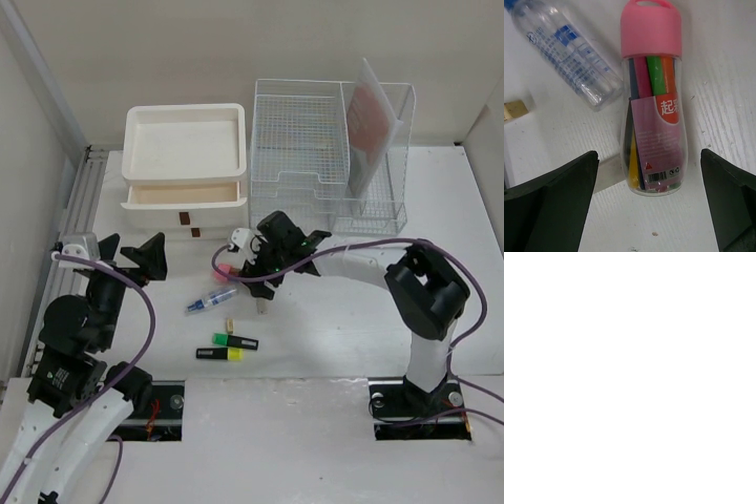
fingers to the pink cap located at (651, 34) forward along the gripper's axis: 4.3 cm
